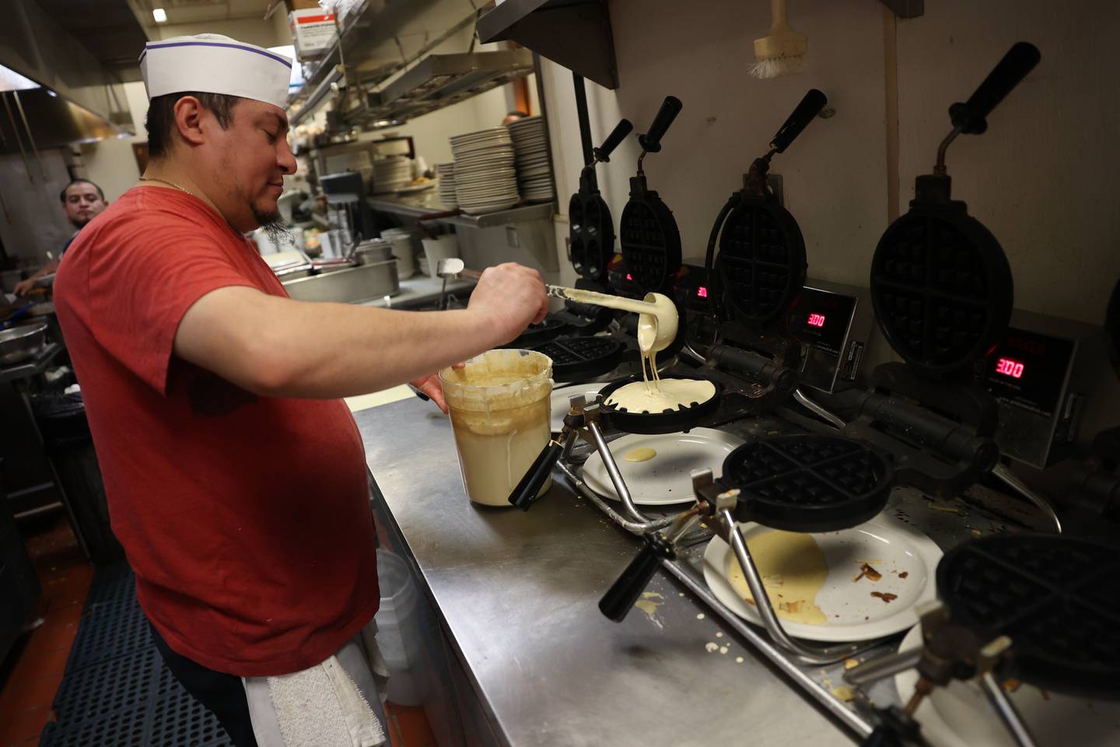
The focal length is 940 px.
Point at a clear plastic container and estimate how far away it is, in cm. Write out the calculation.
Position in the image: (400, 631)
Endpoints: (390, 552), (409, 705)
Size in pixels = sqrt((409 - 390)^2 + (705 - 552)^2) = 154 px
Real size ≈ 28.3 cm
Depth = focal length * real size / size in pixels = 940 * 28.3 / 154 = 172.7 cm
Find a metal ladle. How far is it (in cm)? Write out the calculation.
Position in the image: (646, 308)
Endpoints: (435, 265), (676, 324)
Size in pixels = sqrt((676 - 435)^2 + (324 - 265)^2) = 248 px
Real size ≈ 35.0 cm
Depth = focal length * real size / size in pixels = 940 * 35.0 / 248 = 132.7 cm
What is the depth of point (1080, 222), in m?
0.99
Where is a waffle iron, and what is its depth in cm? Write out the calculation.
Position in the image: (939, 320)
Endpoints: (915, 485), (1016, 45)
Size in pixels = sqrt((1016 - 915)^2 + (485 - 45)^2) = 451 px
Real size ≈ 48.2 cm
Depth = focal length * real size / size in pixels = 940 * 48.2 / 451 = 100.5 cm
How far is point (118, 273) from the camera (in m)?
0.91
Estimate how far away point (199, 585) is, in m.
1.09
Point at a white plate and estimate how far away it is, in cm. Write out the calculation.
Position in the image: (840, 586)
Endpoints: (708, 586), (934, 576)
Size in pixels = sqrt((934 - 708)^2 + (586 - 576)^2) = 226 px
Real size ≈ 23.4 cm
Depth = focal length * real size / size in pixels = 940 * 23.4 / 226 = 97.3 cm
